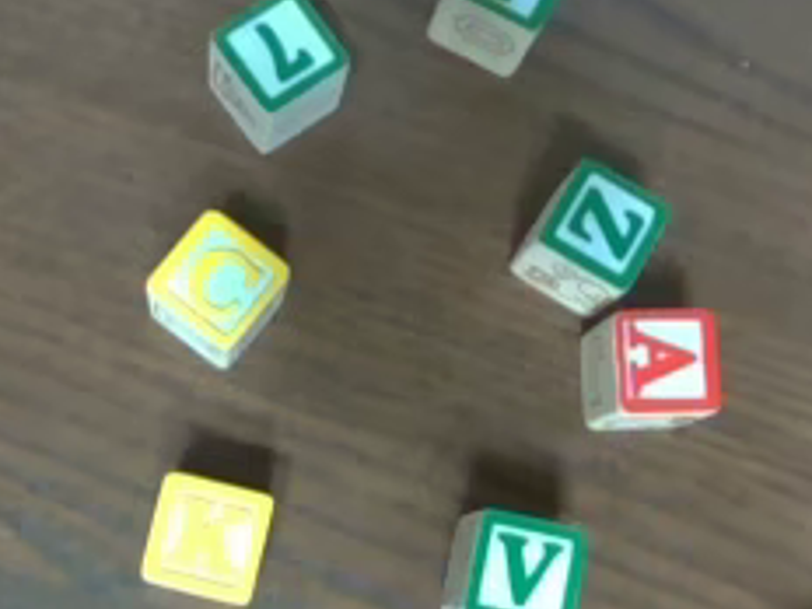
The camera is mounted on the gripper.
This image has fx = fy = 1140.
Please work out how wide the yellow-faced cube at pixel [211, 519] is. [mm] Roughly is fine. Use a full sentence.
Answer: The estimated width of the yellow-faced cube at pixel [211, 519] is 30 millimeters.
